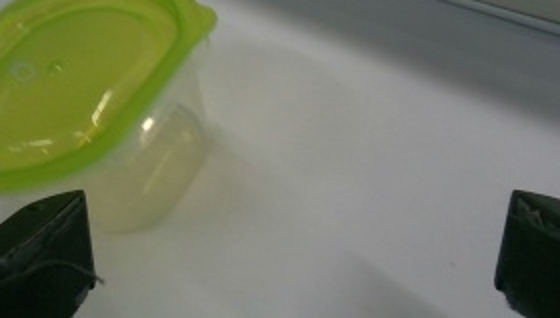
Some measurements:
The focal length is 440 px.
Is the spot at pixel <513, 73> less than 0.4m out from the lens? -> yes
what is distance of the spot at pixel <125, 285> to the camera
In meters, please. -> The depth is 0.163m.
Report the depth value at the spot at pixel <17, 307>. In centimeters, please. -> Its depth is about 6.2cm.
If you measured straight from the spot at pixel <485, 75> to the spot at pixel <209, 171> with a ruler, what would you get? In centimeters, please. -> It's about 12.0cm.
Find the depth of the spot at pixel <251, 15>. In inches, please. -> Looks like 9.4in.
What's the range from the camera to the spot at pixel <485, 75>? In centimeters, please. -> The camera is 18.3cm from the spot at pixel <485, 75>.
